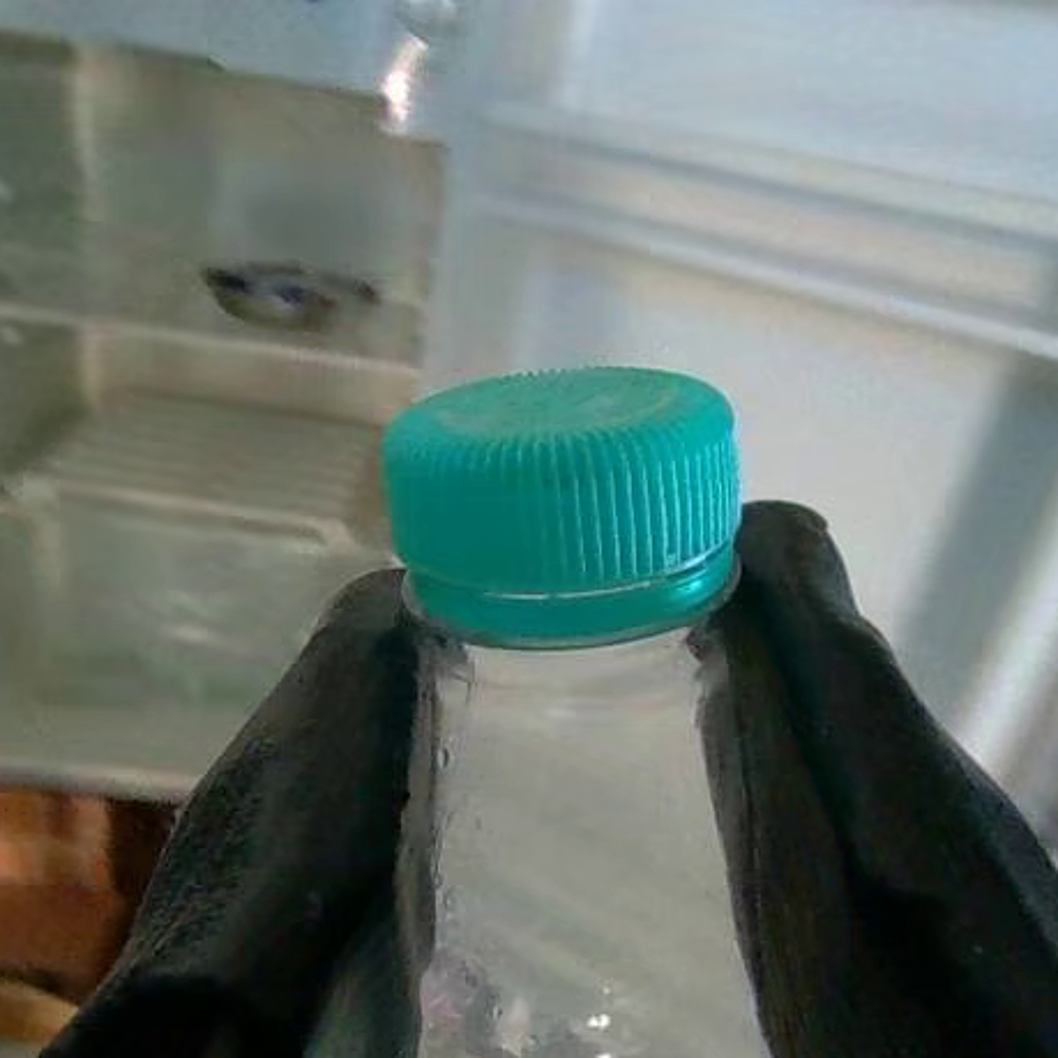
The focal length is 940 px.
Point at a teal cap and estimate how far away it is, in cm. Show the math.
Position in the image: (563, 505)
Opposite edges: (391, 522), (743, 497)
Size in pixels = sqrt((743 - 391)^2 + (522 - 497)^2) = 353 px
True size: about 2.8 cm
Depth = focal length * true size / size in pixels = 940 * 2.8 / 353 = 7.5 cm
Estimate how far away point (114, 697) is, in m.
0.911
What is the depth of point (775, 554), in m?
0.083
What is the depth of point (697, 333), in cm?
49.8
